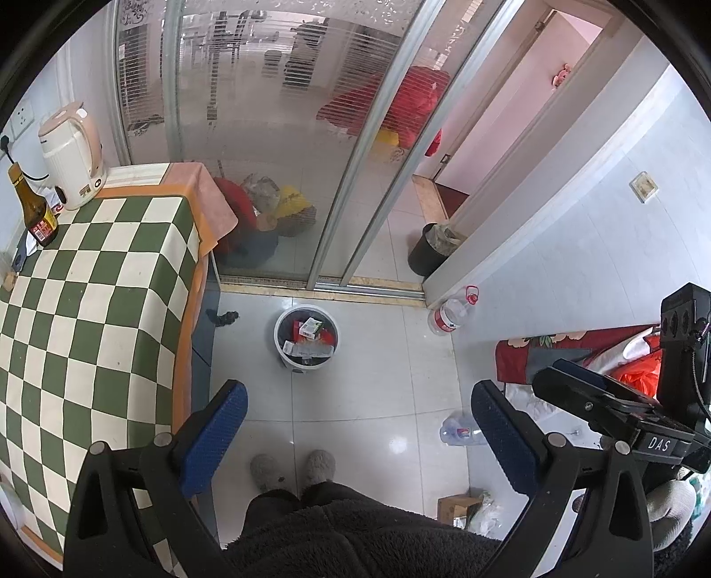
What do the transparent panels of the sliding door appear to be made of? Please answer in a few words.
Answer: Glass
distance from camera to the black bin @ [429, 249] (cm)? Round it. Answer in JSON.
Answer: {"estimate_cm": 145}
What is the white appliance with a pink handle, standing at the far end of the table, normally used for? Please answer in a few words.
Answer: Boiling water
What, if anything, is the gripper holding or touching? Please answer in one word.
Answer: Nothing
I want to know how far the point at [292, 371] is from the camera. Use cm. Round it. Answer in JSON.
Answer: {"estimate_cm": 113}
